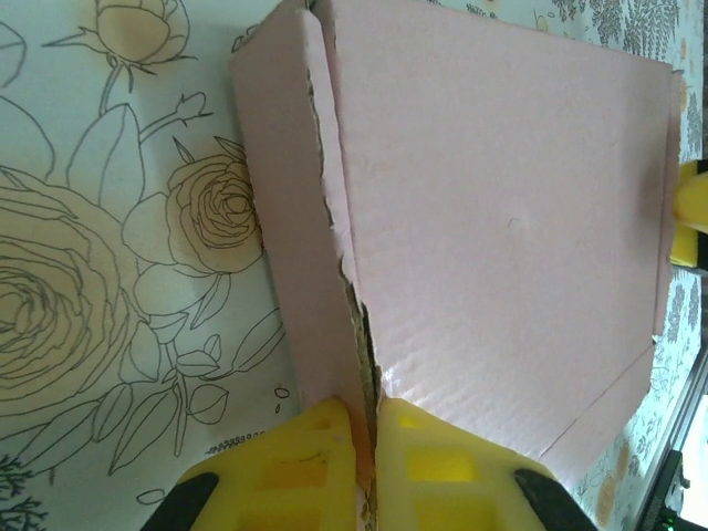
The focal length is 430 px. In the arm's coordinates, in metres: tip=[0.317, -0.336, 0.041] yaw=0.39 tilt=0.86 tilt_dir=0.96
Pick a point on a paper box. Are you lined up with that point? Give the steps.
Paper box: pixel (498, 221)
Going straight down, the gripper lands at: (299, 398)
Gap right in the picture: about 0.042 m
Gap up in the picture: about 0.045 m
Picture right, in the arm's axes = (cos(yaw), sin(yaw)) = (cos(0.39), sin(0.39)) = (0.925, 0.380)
Picture up, in the arm's axes = (-sin(yaw), cos(yaw)) = (-0.380, 0.925)
Move = gap right * picture right + gap up * picture up = 0.042 * (0.925, 0.380) + 0.045 * (-0.380, 0.925) = (0.022, 0.058) m
Target = tip + move = (0.317, -0.336) + (0.022, 0.058) = (0.339, -0.278) m
Length of the move = sqrt(0.022^2 + 0.058^2) = 0.062 m
Lined up (within 0.02 m)? 0.062 >= 0.02, so no
